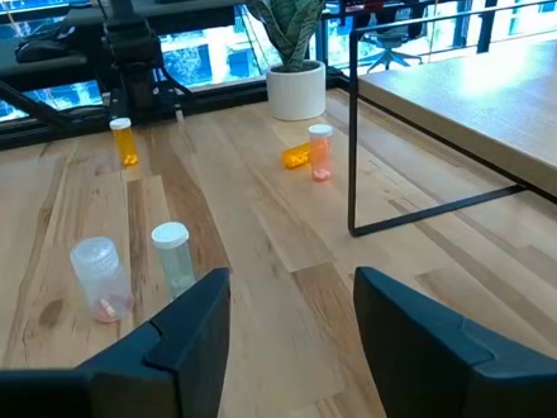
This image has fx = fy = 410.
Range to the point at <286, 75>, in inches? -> It's 25.0 in away.
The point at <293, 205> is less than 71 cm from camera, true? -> Yep.
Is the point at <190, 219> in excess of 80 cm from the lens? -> Nope.
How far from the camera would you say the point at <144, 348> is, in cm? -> I'd estimate 6.3 cm.
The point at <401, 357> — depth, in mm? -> Around 80 mm.
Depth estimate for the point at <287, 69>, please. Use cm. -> About 66.0 cm.
